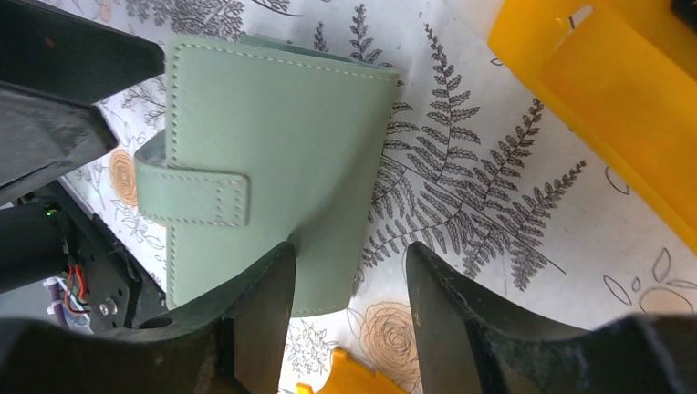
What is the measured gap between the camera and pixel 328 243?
15.5 cm

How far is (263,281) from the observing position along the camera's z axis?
10.1 cm

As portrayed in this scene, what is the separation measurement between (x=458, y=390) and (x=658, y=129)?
0.06 meters

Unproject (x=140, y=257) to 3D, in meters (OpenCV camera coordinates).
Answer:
(-0.150, 0.044, 0.285)

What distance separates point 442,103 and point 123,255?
10.47 inches

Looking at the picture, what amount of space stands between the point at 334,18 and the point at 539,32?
0.09 meters

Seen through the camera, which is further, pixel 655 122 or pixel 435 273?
pixel 435 273

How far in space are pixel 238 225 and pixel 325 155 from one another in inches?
1.58

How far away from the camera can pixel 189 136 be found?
13.0cm

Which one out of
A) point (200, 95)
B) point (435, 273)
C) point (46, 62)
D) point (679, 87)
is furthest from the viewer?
point (46, 62)

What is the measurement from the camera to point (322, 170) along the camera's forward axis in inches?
5.55

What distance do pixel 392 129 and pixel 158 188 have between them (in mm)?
87

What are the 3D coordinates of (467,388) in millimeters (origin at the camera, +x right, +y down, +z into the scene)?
(22, 35, 71)

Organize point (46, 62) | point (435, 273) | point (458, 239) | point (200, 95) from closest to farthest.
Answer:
1. point (435, 273)
2. point (200, 95)
3. point (458, 239)
4. point (46, 62)

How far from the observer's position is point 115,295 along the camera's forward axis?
0.30 meters

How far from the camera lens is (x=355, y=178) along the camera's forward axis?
0.15 metres

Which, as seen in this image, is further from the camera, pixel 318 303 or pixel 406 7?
pixel 318 303

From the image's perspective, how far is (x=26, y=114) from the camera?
102 millimetres

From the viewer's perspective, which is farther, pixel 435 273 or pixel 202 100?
pixel 202 100

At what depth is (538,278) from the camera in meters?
0.14

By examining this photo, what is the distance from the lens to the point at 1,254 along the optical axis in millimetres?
278

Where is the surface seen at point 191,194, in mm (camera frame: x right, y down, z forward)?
(-54, -1, 136)

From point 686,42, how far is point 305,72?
0.10 meters
